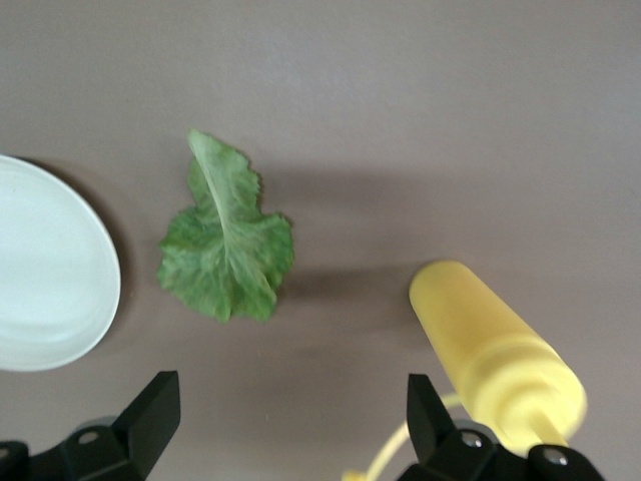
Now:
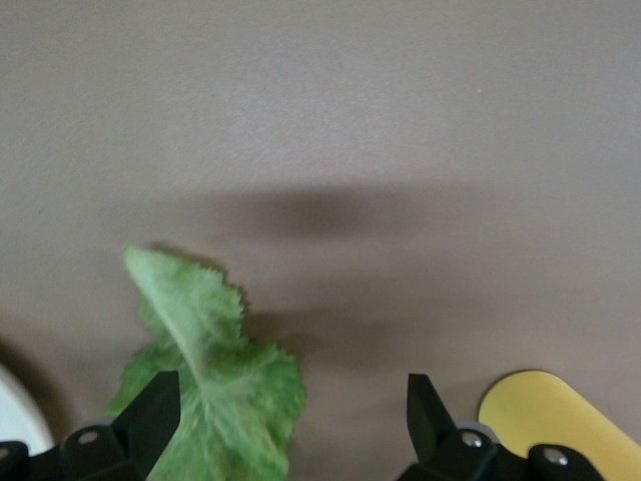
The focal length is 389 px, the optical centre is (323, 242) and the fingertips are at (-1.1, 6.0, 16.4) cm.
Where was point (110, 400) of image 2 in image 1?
[158, 242]
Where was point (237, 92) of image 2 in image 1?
[274, 34]
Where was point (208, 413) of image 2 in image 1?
[227, 255]
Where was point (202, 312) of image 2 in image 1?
[232, 183]
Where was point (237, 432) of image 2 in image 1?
[245, 271]
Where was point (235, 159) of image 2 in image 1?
[267, 81]
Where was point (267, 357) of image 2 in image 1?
[272, 221]
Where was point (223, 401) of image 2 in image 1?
[238, 249]
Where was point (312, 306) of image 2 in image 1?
[306, 193]
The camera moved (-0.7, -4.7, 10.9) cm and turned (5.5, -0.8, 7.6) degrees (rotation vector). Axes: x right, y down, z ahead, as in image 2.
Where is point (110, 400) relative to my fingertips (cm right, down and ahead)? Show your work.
In image 1: (158, 242)
Lens distortion: small
With the camera's turn undone = (158, 242) rotated by (-5.5, 0.8, -7.6) degrees = (167, 301)
Disparity in y = 301 - 400 = -99 px
Pixels from centre = 301 - 242 = 59 px
Depth = (focal length * move down - pixels from centre * move ahead) / disparity = (389 * (-4.7) - 59 * 10.9) / (-99) = (-1828.3 - 643.1) / (-99) = -2471.4 / (-99) = 25.0 cm
Right of the camera ~ -13.9 cm
Down from the camera ~ 10.3 cm
From the fingertips = (right, down, depth) - fingertips = (-13.9, 10.3, 25.0) - (-1.1, 6.0, 16.4) = (-12.8, 4.3, 8.6) cm
Is that point where the fingertips would close? no
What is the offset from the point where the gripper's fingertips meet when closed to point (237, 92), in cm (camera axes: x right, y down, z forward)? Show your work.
In image 1: (274, 34)
Lens distortion: small
With the camera's turn undone = (274, 34) rotated by (-5.5, 0.8, -7.6) degrees = (258, 87)
Disparity in x = 258 - 237 = 21 px
Pixels from centre = 258 - 323 = -65 px
Depth = (focal length * move right - pixels from centre * move ahead) / disparity = (389 * (-0.7) - (-65) * 10.9) / 21 = (-272.3 - (-708.5)) / 21 = 436.2 / 21 = 20.8 cm
Right of the camera = (x - centre x) * depth / focal length = (237 - 323) * 20.8 / 389 = -4.6 cm
Down from the camera = (y - centre y) * depth / focal length = (92 - 242) * 20.8 / 389 = -8.0 cm
From the fingertips = (right, down, depth) - fingertips = (-4.6, -8.0, 20.8) - (-1.1, 6.0, 16.4) = (-3.5, -14.0, 4.4) cm
Is that point where the fingertips would close? no
